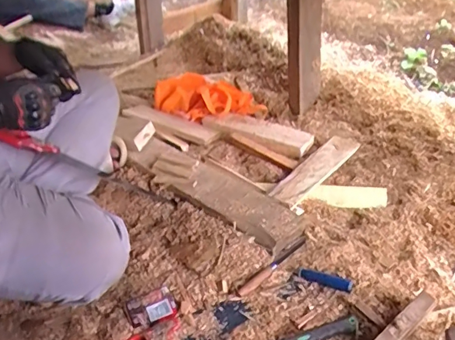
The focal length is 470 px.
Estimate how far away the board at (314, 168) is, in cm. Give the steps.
Edges: (280, 201), (350, 138)
Physical size ≈ 25.3 cm
Apparent size = √((350 − 280)² + (201 − 138)²) = 94 px
Depth = focal length × physical size ÷ apparent size = 470 × 25.3 ÷ 94 = 126.5 cm
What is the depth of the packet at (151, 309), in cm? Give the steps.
Edges: (128, 319), (174, 300)
Physical size ≈ 10.1 cm
Apparent size = √((174 − 128)² + (319 − 300)²) = 50 px
Depth = focal length × physical size ÷ apparent size = 470 × 10.1 ÷ 50 = 94.9 cm
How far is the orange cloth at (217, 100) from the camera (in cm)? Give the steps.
Edges: (155, 84), (266, 113)
Physical size ≈ 37.4 cm
Apparent size = √((266 − 155)² + (113 − 84)²) = 115 px
Depth = focal length × physical size ÷ apparent size = 470 × 37.4 ÷ 115 = 152.9 cm
